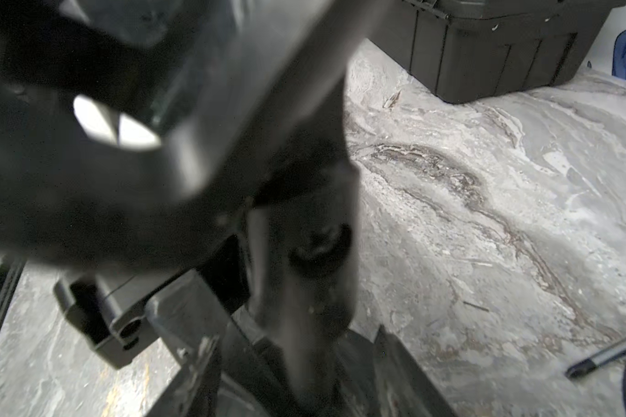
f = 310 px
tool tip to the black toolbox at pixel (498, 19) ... 0.373 meters.
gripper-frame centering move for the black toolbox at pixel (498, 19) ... Right 0.206 meters, up 0.084 meters.
